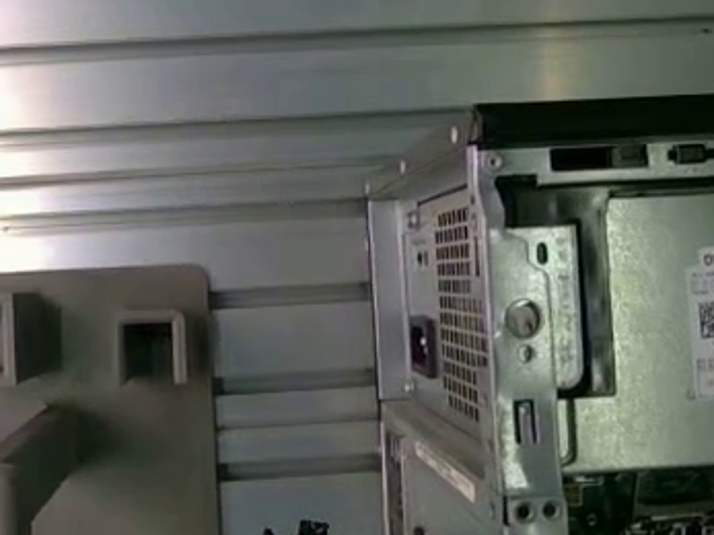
[request] So how far is the surface at 237,480 from the surface at 332,494?
[reply] About 45 mm.
[request] What depth would a depth sensor at the camera report for the surface at 319,418?
[reply] Roughly 383 mm from the viewpoint.
[request] What distance is there between the surface at 507,453 and the surface at 315,340?
[reply] 176 mm
[request] Give me the depth of the surface at 237,480.
[reply] 376 mm from the camera.
[request] How far is the surface at 332,494 from where the picture was taken?
[reply] The camera is 382 mm from the surface at 332,494.
[request] Report the point-to-point distance between the surface at 647,357 and the surface at 319,418.
[reply] My estimate is 181 mm.
